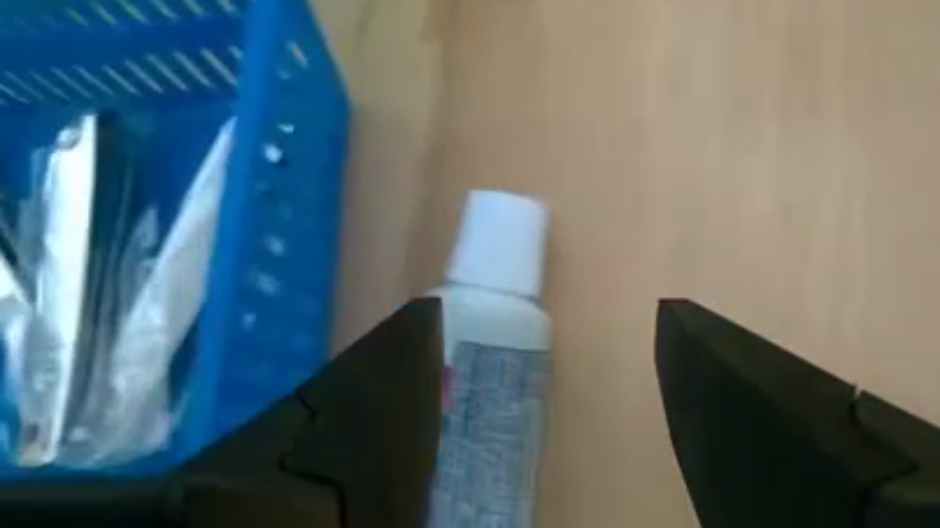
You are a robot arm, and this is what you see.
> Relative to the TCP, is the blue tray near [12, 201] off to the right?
No.
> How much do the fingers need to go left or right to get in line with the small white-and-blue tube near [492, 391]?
Lining my fingers up with the small white-and-blue tube near [492, 391] takes a sideways move of 9 mm left.
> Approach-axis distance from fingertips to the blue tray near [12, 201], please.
Along where the gripper points, the separation between its tips and the blue tray near [12, 201] is 80 mm.
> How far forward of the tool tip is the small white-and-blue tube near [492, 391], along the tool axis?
For the fingertips to be even with the small white-and-blue tube near [492, 391], the arm must advance 17 mm.
